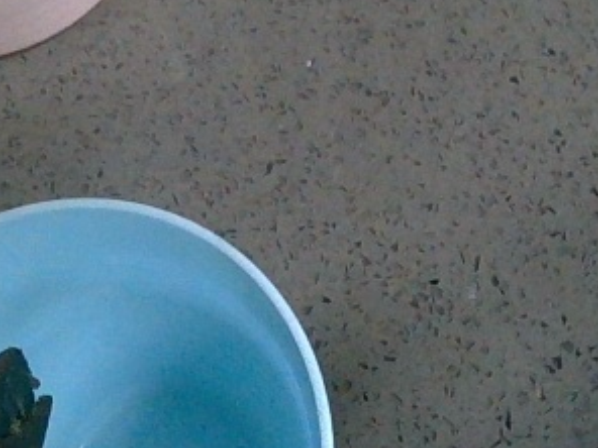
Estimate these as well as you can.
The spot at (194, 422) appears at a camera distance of 19 centimetres.
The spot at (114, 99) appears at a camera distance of 23 centimetres.
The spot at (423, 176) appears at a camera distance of 22 centimetres.
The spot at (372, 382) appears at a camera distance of 20 centimetres.
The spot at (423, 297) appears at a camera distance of 20 centimetres.
